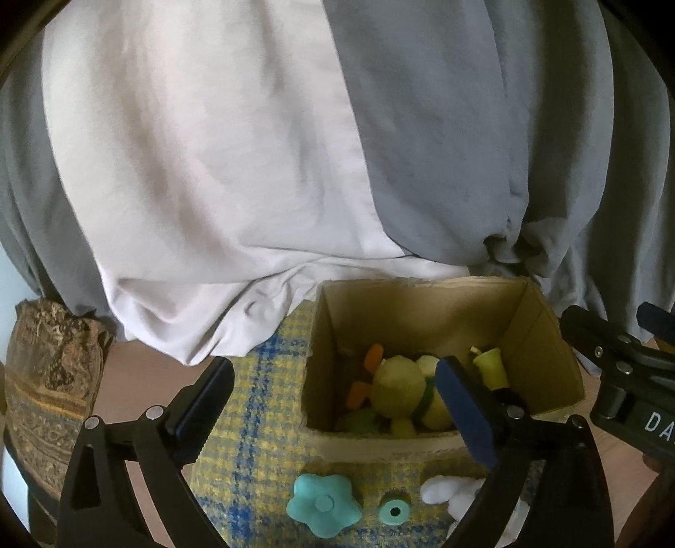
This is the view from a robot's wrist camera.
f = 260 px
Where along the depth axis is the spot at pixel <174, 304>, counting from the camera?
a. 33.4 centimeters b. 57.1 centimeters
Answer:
a. 33.4 centimeters
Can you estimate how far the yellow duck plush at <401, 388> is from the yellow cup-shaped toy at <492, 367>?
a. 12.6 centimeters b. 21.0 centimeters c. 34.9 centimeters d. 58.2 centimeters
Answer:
a. 12.6 centimeters
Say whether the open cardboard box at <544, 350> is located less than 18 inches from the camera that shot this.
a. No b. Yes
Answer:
b. Yes
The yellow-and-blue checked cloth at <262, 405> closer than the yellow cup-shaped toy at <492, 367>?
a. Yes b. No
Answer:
b. No
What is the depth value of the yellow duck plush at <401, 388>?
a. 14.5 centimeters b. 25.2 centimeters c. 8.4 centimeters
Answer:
b. 25.2 centimeters
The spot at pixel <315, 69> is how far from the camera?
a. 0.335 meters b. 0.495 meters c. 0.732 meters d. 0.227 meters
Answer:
d. 0.227 meters
